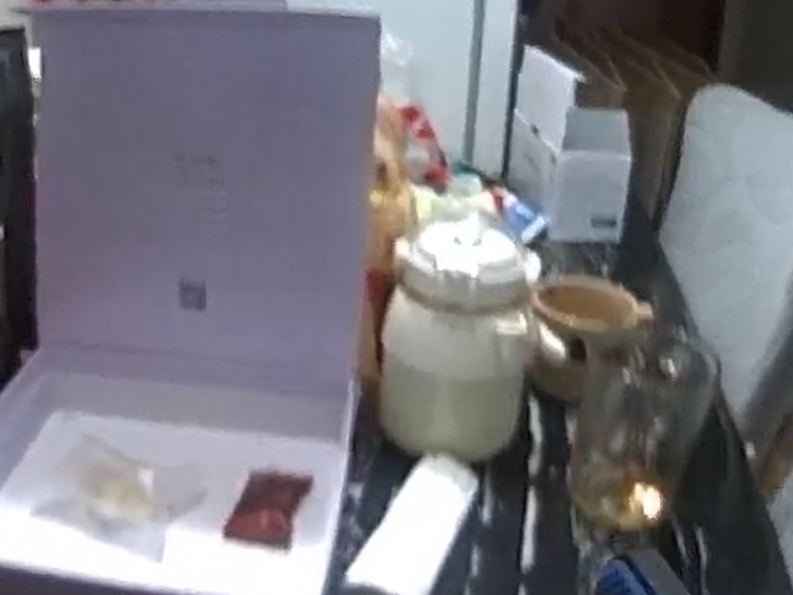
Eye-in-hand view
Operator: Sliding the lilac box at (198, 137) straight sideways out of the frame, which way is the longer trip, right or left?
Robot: Right.
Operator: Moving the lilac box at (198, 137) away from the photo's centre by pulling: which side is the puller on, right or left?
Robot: Left.
